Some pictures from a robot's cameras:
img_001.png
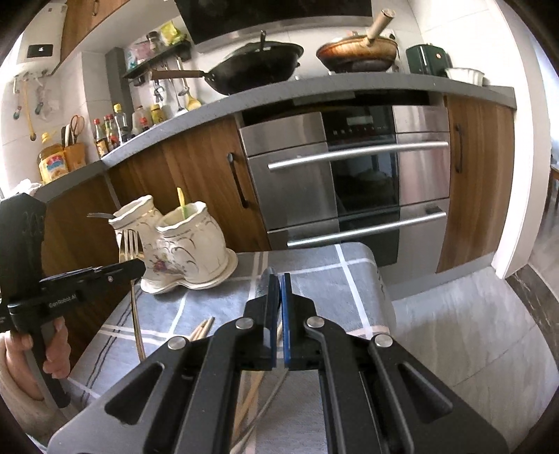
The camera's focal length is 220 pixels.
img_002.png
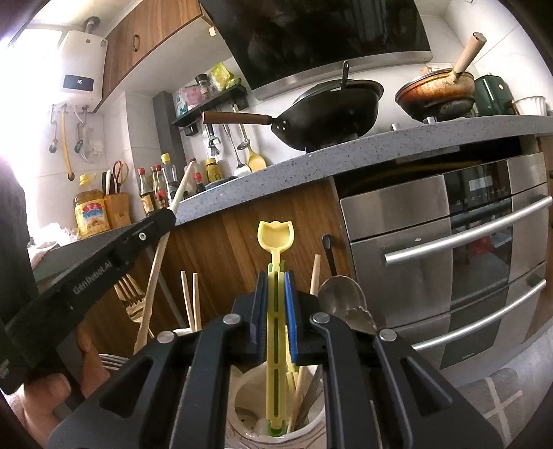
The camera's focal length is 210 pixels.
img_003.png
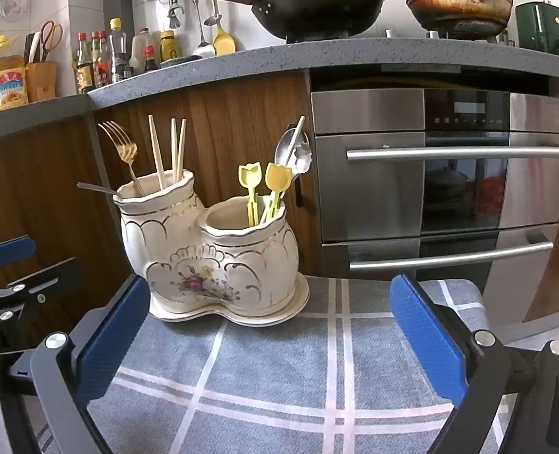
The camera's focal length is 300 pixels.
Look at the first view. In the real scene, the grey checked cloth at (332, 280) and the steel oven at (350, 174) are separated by 34.1 centimeters, point to point.
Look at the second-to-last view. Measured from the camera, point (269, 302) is 10.6 centimeters away.
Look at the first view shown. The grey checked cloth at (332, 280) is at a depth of 27.1 centimeters.
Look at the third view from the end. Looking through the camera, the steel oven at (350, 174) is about 51.8 centimeters away.
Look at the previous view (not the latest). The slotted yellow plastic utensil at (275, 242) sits 14.4 centimeters from the camera.
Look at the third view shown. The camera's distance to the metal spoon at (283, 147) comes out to 28.3 centimeters.
